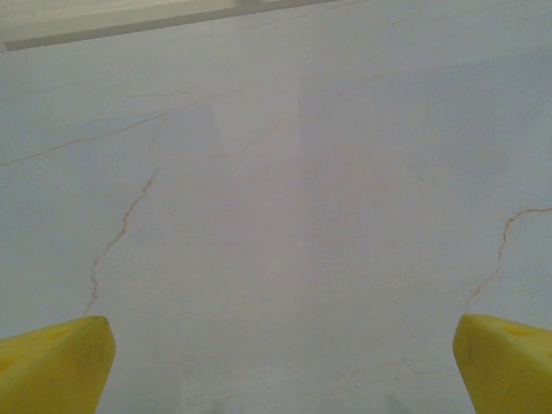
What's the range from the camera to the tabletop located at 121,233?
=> 7.7 inches
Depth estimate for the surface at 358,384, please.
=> 5.4 inches
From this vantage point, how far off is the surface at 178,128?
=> 9.8 inches
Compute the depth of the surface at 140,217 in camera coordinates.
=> 7.9 inches
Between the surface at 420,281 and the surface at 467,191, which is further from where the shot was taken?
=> the surface at 467,191
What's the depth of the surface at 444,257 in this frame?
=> 6.6 inches
